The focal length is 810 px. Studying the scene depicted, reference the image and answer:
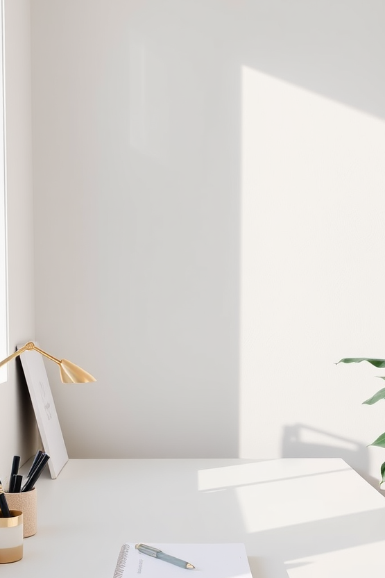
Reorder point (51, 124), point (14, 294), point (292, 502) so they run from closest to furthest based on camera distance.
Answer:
1. point (292, 502)
2. point (14, 294)
3. point (51, 124)

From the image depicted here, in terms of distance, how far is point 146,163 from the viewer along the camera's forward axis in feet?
8.38

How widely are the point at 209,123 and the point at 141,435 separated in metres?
1.00

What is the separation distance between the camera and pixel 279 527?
1573 mm

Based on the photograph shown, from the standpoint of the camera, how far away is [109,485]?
195cm

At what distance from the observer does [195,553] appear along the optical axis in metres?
1.34

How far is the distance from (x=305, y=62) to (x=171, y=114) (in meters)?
0.44

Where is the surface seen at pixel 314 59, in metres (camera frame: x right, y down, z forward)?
(0.38, -0.70, 2.58)

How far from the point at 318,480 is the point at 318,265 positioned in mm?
776

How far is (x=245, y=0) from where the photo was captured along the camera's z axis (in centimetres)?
258

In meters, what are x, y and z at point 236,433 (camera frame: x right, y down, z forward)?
(0.14, 0.46, 2.53)

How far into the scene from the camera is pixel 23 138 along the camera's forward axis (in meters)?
2.36

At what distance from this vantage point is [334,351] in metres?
2.57

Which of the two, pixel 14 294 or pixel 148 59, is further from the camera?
pixel 148 59

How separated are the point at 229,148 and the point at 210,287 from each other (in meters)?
0.43

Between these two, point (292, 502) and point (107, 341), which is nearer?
point (292, 502)

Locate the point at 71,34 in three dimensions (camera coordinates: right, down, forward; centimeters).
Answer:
(-37, -77, 256)

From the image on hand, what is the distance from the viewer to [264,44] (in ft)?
8.45

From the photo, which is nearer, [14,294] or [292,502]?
[292,502]

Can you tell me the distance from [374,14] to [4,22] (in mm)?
1164

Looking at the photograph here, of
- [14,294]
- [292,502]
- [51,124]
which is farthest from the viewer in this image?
[51,124]

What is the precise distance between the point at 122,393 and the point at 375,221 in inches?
38.1

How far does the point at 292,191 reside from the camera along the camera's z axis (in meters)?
2.58
